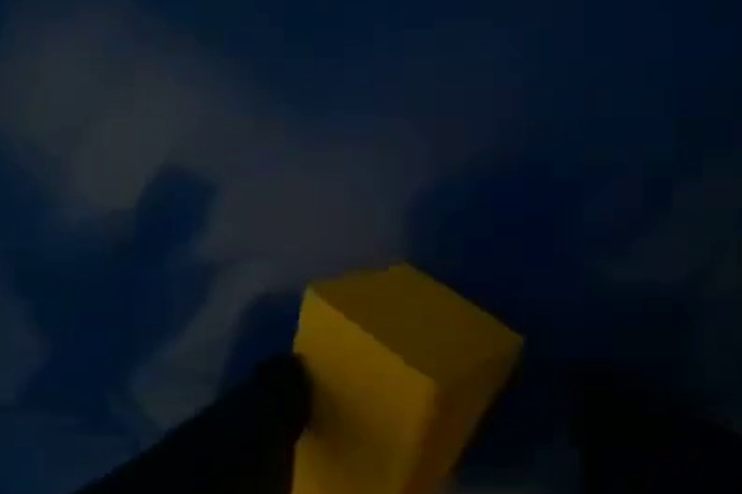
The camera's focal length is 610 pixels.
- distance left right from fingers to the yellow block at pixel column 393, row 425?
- left: 0.9 cm
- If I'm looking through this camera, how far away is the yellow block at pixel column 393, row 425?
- roughly 9.1 cm
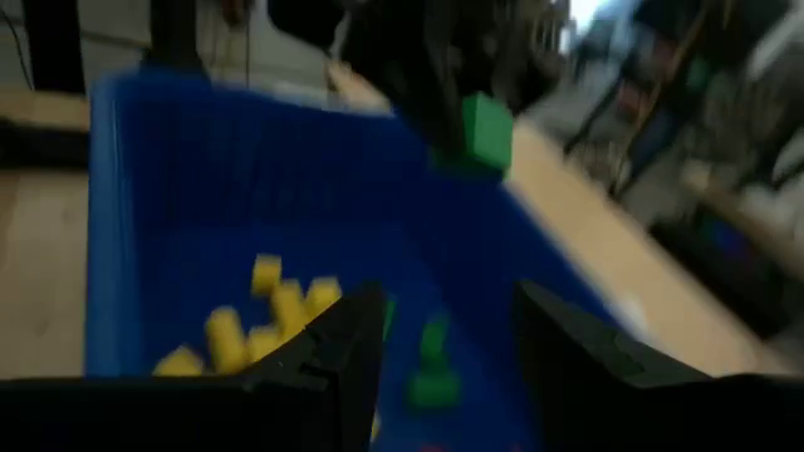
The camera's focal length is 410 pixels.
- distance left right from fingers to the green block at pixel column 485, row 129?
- right: 3.2 cm
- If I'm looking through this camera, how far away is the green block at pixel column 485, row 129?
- roughly 21.9 cm
